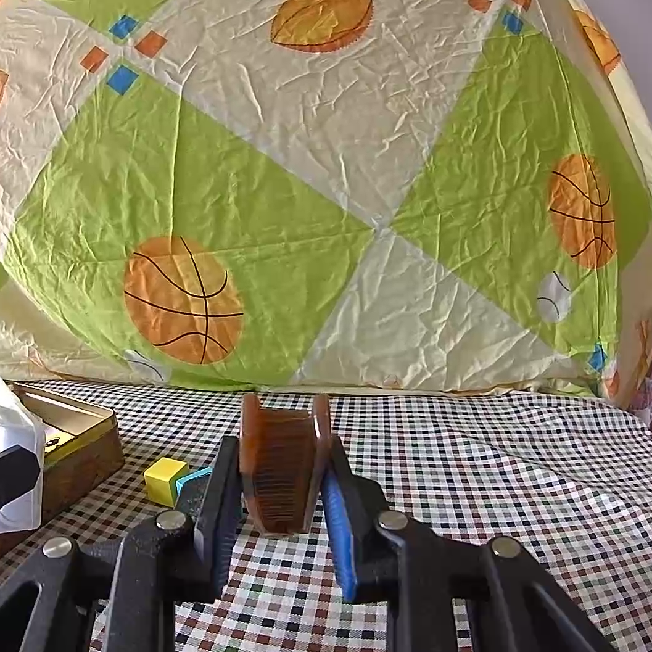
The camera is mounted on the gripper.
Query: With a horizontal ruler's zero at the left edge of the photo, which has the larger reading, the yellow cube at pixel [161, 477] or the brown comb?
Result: the brown comb
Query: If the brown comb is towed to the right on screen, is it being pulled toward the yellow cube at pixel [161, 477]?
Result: no
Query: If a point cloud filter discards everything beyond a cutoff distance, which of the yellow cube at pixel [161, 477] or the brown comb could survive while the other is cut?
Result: the brown comb
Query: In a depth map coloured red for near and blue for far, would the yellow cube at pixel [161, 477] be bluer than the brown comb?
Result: yes
